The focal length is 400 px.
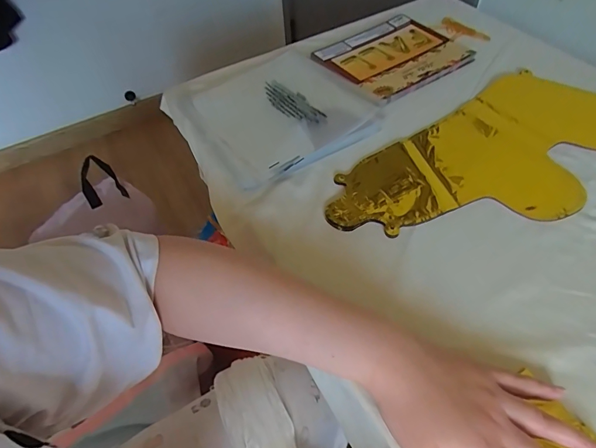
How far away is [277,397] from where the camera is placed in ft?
1.602

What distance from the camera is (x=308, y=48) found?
669 mm

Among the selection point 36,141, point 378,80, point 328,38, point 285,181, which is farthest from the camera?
point 36,141

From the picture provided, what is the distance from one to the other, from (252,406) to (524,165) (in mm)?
434

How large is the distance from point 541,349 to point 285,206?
284 millimetres

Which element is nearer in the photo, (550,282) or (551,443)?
(551,443)

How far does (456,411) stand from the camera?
28.2cm

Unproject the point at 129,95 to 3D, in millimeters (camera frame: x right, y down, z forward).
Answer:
(-780, -595, 1864)

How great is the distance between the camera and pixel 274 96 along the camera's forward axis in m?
0.577

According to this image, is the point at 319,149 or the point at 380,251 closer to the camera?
the point at 380,251

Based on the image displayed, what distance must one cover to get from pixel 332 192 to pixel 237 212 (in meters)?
0.112

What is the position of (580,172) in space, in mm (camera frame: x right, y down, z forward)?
(328, -59, 467)

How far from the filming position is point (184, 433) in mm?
481

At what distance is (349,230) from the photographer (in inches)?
17.07

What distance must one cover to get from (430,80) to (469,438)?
48.8cm

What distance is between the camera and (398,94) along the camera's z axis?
0.574m

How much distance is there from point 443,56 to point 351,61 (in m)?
0.142

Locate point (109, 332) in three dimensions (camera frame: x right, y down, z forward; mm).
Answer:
(-140, 80, 298)

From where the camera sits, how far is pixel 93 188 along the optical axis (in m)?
1.144

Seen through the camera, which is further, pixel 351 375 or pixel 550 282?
pixel 550 282

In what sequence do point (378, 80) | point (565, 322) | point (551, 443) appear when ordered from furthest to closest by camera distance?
1. point (378, 80)
2. point (565, 322)
3. point (551, 443)

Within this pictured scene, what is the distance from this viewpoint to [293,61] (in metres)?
0.631

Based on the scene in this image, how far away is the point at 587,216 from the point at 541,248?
7.1cm
